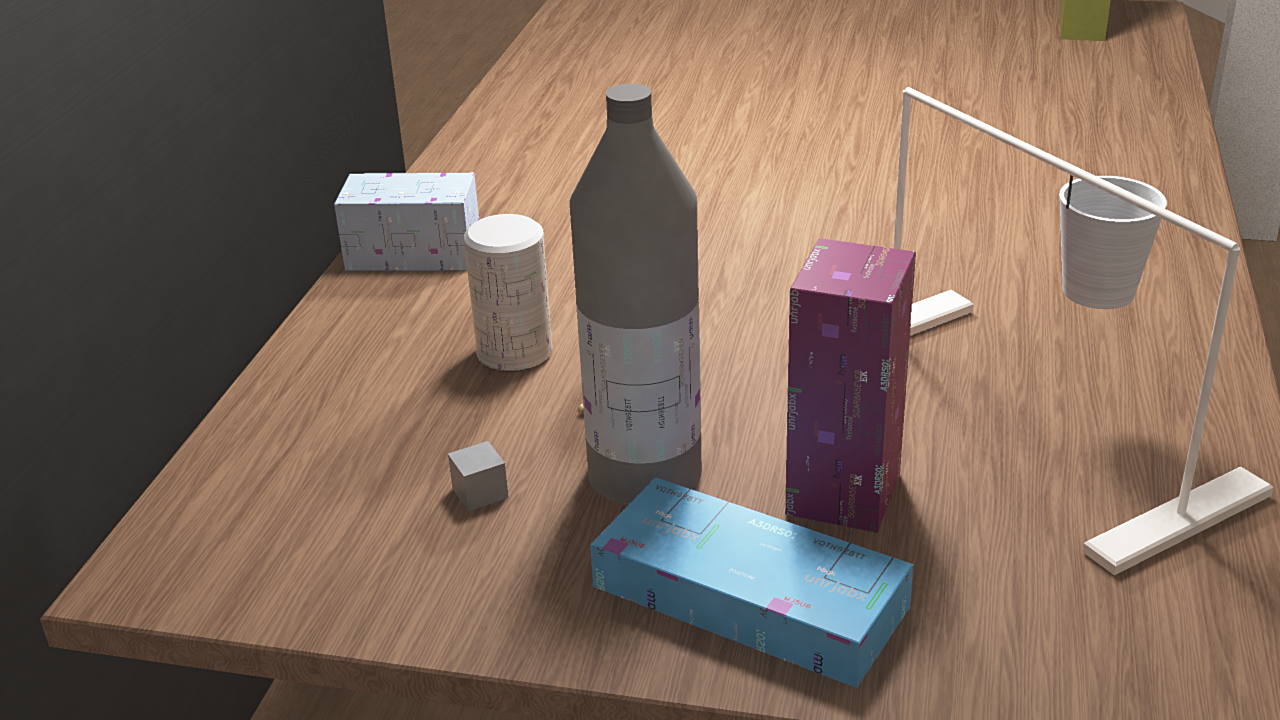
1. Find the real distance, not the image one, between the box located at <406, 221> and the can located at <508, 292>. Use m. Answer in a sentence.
It's about 0.22 metres.
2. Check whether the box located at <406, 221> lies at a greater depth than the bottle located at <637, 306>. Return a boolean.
true
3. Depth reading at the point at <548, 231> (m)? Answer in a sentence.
I'd estimate 1.49 metres.
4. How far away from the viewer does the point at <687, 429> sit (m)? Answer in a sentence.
Its depth is about 1.08 metres.
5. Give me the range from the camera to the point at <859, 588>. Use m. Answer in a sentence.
I'd say 0.96 metres.
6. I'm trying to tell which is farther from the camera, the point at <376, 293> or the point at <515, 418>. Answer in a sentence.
The point at <376, 293>, it's more distant.
